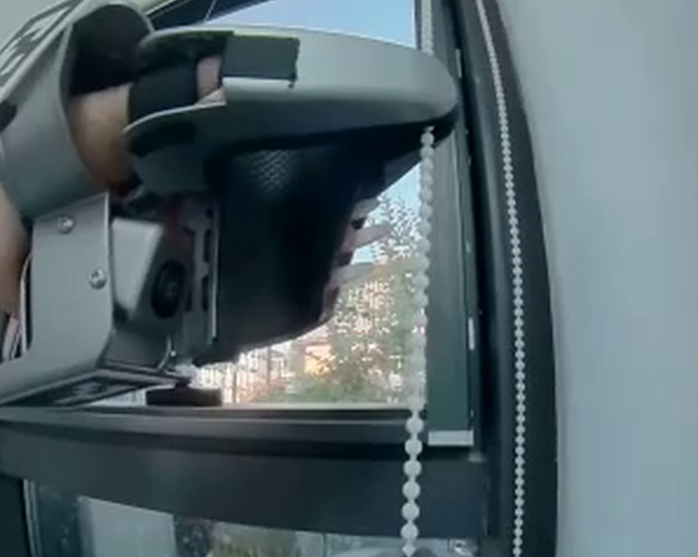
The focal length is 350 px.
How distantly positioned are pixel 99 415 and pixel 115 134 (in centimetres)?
33.0

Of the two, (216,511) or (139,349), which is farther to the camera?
(216,511)

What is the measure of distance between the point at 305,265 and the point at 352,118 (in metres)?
0.053

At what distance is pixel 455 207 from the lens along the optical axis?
0.281 metres

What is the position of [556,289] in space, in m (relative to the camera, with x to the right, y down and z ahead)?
(0.121, 0.001, 0.190)

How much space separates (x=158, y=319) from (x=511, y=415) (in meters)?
0.179

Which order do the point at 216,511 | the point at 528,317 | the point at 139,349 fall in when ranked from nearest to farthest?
1. the point at 139,349
2. the point at 528,317
3. the point at 216,511

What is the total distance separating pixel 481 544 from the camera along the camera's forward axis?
0.199 meters

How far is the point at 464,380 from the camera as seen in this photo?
0.749 feet

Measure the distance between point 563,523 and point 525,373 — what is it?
92 millimetres

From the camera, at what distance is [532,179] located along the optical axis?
0.229 meters

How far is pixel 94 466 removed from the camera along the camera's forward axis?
0.311 metres

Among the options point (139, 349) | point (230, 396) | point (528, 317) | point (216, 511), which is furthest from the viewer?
point (230, 396)

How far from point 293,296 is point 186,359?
46 millimetres

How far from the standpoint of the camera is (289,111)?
0.358ft

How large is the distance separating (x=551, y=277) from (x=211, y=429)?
0.285m

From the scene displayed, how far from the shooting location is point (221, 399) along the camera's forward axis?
404mm

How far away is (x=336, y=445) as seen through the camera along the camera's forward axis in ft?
0.801

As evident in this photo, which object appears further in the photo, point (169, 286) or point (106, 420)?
point (106, 420)

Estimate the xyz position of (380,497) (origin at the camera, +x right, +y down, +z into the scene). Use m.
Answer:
(0.020, 0.161, 0.228)

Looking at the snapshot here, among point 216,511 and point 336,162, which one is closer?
point 336,162

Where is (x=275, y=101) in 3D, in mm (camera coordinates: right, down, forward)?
(-22, -53, 107)

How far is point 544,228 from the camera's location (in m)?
0.213
